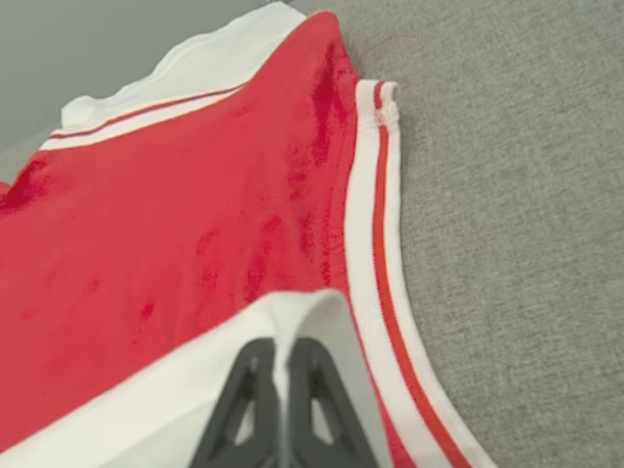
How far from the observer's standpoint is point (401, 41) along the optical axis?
0.855 ft

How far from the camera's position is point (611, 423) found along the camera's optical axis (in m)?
0.14

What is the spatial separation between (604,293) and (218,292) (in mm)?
104

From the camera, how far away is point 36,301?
0.809 feet

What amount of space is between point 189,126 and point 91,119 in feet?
0.28

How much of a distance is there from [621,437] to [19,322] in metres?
0.20

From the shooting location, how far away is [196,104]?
0.931 ft

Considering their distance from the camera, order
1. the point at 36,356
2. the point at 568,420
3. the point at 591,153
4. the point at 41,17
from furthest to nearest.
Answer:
the point at 41,17, the point at 36,356, the point at 591,153, the point at 568,420

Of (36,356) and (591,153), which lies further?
(36,356)

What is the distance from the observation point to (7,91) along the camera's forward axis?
68.0cm

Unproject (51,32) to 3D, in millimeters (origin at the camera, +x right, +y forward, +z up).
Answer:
(-245, 637, 189)

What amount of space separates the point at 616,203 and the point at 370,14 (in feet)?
0.49

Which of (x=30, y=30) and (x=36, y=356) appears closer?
(x=36, y=356)

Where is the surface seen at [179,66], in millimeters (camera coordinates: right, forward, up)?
(-67, 348, 85)

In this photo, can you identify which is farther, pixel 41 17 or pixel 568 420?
pixel 41 17

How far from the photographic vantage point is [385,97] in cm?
21.4

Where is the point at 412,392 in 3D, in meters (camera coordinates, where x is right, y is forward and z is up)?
(0.024, 0.160, -0.038)

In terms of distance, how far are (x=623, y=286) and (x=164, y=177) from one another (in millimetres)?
163

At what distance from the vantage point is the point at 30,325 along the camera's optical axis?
9.41 inches

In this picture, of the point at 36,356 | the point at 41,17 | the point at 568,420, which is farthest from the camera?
the point at 41,17

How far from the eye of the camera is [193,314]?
0.20 m

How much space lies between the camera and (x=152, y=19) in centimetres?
63.6

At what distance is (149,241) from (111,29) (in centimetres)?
46.8
